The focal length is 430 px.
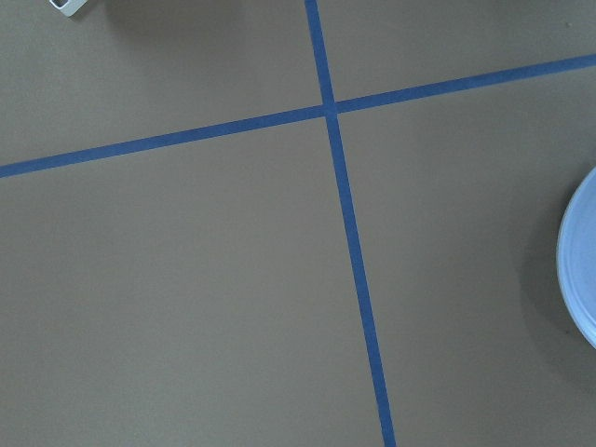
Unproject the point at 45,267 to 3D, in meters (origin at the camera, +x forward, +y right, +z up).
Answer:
(0.376, -0.220, -0.036)

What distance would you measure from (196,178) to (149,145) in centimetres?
5.0

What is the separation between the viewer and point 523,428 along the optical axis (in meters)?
0.365

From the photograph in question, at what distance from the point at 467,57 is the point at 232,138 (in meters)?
0.209

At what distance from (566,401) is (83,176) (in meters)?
0.455

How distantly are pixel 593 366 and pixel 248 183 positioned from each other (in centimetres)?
33.0

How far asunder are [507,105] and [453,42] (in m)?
0.070

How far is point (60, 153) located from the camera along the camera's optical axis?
37.4 centimetres

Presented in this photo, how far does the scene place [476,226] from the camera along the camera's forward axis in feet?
1.195

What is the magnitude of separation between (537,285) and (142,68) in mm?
382

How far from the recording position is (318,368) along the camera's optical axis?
1.213 ft

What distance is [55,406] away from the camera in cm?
37.8

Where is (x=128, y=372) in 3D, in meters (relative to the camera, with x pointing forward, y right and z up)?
(0.375, -0.147, -0.127)

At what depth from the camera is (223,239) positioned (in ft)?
1.217

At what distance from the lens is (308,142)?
0.367 metres

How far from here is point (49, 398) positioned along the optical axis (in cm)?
37.8

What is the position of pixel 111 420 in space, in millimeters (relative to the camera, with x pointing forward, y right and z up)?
(377, -163, -170)

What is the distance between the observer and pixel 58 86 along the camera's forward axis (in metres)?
0.374
